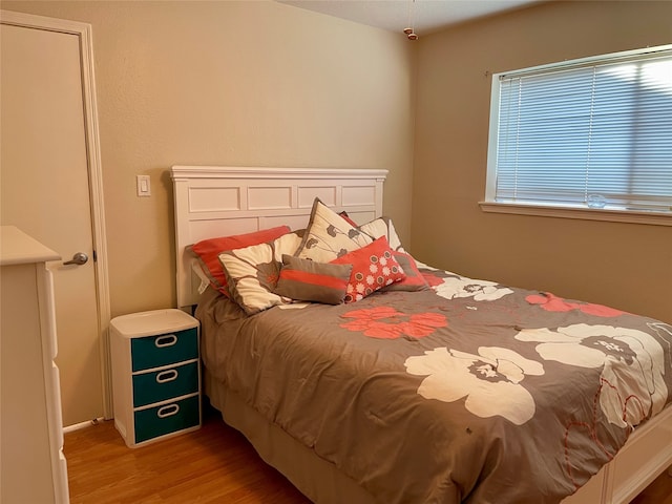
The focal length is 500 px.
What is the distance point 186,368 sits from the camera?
265 centimetres

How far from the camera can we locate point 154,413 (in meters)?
2.57

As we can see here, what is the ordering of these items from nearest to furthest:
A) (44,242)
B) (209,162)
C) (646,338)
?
(646,338)
(44,242)
(209,162)

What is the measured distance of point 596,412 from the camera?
1698mm

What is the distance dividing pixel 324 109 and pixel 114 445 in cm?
243

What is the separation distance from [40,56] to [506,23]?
2815 mm

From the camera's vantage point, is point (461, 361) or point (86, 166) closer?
point (461, 361)

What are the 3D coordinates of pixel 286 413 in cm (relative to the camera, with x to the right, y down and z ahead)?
(-21, 67, 207)

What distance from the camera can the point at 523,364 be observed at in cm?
176

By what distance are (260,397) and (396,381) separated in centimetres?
79

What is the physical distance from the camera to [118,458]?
8.01 ft

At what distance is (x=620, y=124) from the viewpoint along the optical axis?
2965 mm

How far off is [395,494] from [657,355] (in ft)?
4.13

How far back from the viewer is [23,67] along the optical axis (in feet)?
7.71

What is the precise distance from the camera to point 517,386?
1.59 meters

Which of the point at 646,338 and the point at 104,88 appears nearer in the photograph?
the point at 646,338

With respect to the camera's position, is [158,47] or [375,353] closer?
[375,353]

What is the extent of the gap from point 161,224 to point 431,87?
2.33m

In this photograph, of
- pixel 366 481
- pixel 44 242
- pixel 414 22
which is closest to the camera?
pixel 366 481

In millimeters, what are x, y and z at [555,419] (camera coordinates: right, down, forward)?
(688, 524, 1561)

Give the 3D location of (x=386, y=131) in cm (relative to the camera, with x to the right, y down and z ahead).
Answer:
(40, -94, 389)

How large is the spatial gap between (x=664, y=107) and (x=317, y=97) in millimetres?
2074

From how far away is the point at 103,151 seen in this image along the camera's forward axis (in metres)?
2.62
